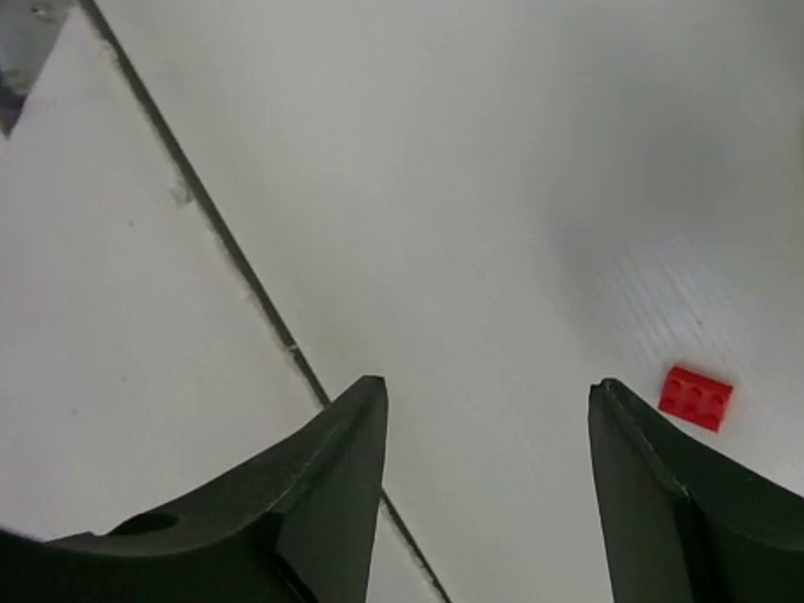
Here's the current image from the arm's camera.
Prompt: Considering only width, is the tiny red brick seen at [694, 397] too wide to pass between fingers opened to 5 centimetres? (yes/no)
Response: No

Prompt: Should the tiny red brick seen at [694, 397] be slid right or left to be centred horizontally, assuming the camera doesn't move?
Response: Left

